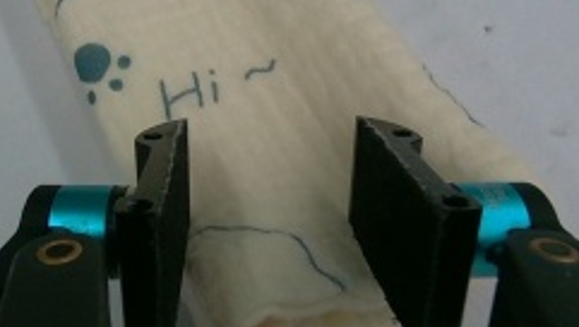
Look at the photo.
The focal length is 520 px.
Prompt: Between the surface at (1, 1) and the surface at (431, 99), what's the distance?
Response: ~5.0 inches

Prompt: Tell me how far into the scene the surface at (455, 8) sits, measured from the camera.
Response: ~5.7 inches

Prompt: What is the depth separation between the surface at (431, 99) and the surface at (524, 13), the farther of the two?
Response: ~1.6 inches

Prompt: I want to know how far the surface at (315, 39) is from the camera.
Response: ~4.4 inches

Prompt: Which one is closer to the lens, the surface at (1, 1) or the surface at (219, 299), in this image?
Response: the surface at (219, 299)

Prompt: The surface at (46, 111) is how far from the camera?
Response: ~5.1 inches

